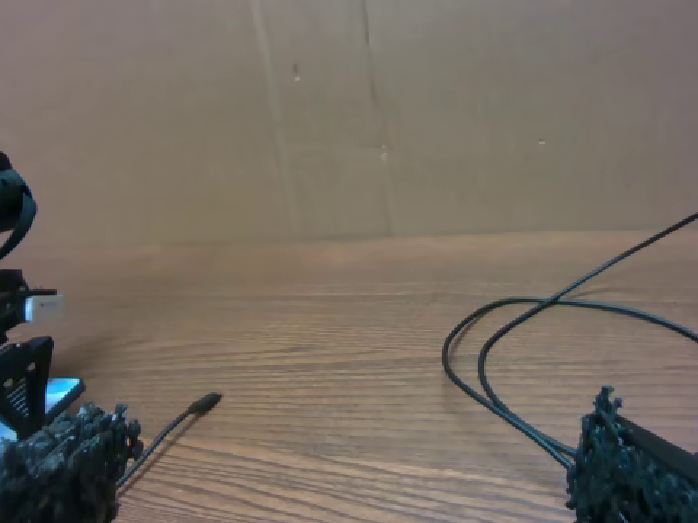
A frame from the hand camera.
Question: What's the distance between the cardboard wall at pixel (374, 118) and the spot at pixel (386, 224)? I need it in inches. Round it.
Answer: about 6 inches

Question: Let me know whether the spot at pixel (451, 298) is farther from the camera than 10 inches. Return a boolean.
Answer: true

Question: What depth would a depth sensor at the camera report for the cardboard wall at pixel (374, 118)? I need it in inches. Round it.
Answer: about 23 inches

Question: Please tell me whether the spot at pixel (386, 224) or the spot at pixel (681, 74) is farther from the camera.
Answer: the spot at pixel (386, 224)

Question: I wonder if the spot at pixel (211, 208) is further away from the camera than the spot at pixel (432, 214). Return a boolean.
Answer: true

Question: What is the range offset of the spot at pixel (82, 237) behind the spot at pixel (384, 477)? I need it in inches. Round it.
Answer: about 21 inches

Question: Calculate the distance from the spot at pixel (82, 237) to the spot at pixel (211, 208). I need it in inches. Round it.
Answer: about 11 inches

